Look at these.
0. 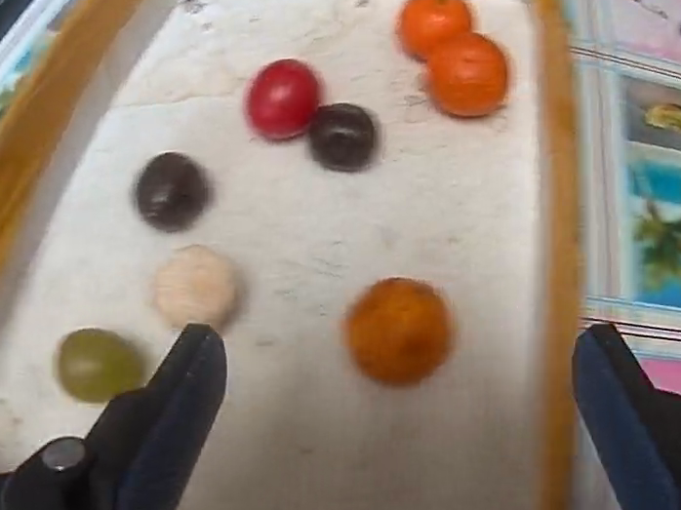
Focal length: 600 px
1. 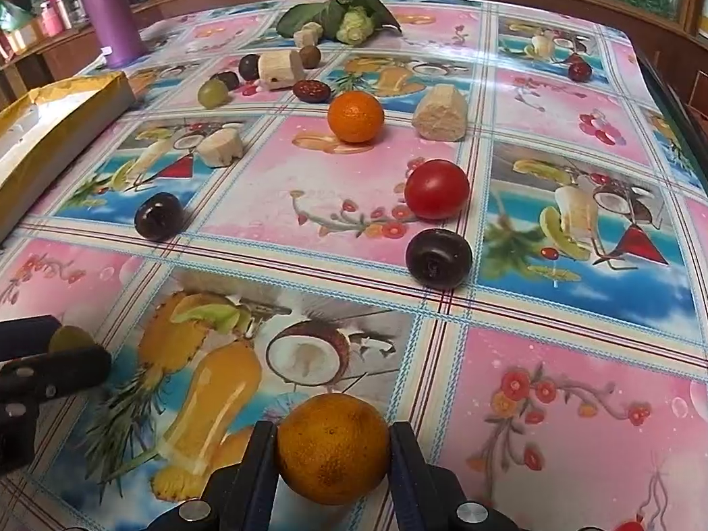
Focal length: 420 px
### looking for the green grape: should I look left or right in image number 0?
left

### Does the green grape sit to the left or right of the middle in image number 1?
left

